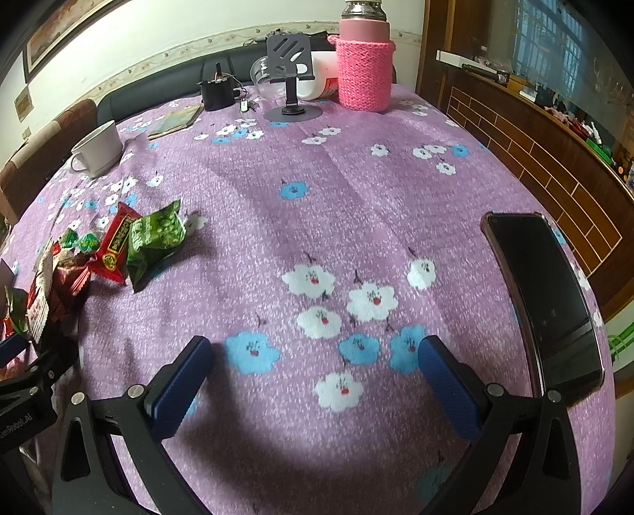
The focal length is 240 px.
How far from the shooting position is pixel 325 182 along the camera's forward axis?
18.6 centimetres

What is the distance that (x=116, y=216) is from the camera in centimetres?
14.0

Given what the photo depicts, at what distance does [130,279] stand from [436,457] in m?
0.201

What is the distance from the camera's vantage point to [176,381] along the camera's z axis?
70 millimetres

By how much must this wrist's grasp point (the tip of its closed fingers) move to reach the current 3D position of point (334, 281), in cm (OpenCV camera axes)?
(0.9, -2.8, 0.4)

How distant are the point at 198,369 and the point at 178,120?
1.336 ft

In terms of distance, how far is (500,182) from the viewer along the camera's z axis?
19.1cm

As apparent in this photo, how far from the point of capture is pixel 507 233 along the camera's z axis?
5.64 inches

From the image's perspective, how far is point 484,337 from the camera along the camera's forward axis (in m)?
0.109

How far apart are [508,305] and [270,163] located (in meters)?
0.223

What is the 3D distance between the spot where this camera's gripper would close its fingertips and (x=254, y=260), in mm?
57

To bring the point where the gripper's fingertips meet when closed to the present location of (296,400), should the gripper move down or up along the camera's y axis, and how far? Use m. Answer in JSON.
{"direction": "down", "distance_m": 0.023}

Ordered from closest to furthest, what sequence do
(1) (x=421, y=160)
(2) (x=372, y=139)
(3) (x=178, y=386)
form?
1. (3) (x=178, y=386)
2. (1) (x=421, y=160)
3. (2) (x=372, y=139)

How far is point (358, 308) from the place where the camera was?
124 mm

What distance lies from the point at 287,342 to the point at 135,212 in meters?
0.167

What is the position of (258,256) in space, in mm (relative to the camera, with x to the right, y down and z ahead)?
(-35, -6, 144)

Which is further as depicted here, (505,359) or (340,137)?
(340,137)

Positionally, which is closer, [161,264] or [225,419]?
[225,419]

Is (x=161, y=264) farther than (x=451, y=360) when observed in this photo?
Yes

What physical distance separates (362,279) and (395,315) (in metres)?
0.027

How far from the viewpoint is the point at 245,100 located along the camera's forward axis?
327mm

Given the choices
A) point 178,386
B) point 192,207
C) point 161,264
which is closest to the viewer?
point 178,386

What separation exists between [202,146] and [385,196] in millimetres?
219

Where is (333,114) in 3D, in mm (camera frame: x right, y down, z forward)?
(24, -207, 286)

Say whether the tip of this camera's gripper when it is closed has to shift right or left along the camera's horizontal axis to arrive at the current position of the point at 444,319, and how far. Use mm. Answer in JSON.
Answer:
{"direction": "right", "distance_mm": 69}

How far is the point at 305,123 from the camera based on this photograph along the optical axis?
0.268 meters

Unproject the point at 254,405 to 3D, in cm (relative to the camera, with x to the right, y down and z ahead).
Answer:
(-2.8, 6.3, 9.5)
